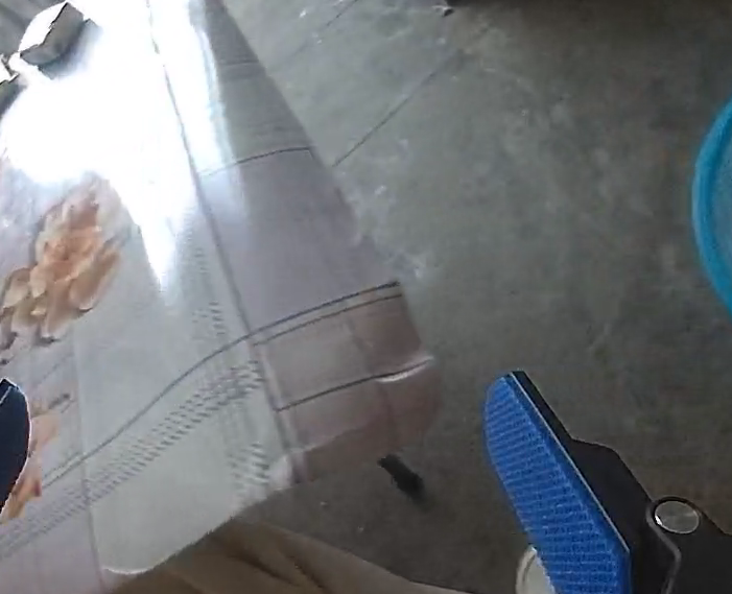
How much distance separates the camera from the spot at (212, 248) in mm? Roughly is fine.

Roughly 232 millimeters.

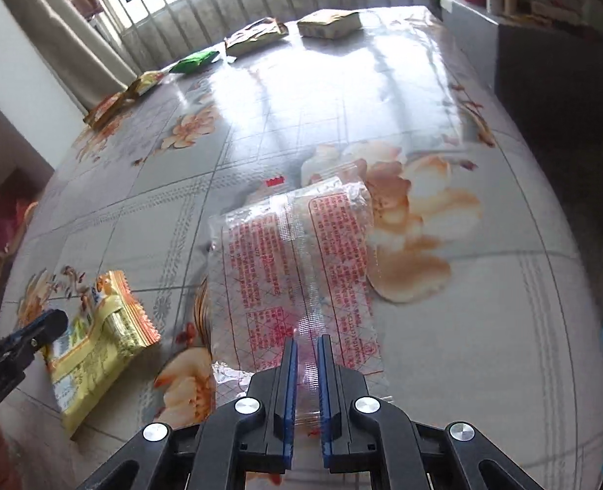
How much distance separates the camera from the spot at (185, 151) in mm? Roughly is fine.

Roughly 217 millimeters.

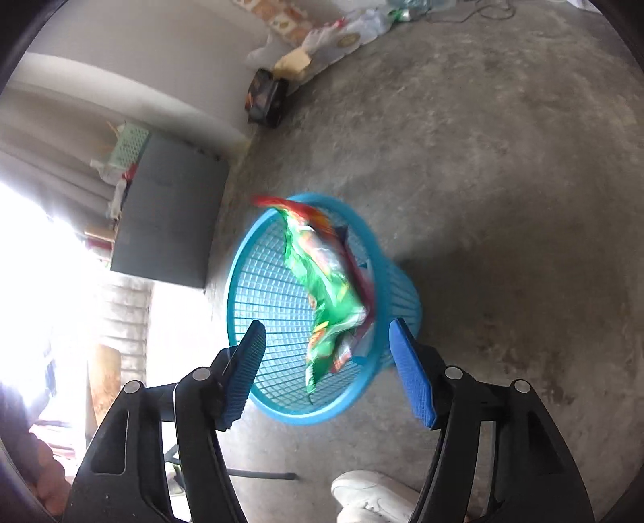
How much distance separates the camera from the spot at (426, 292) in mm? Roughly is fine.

Roughly 387 millimeters.

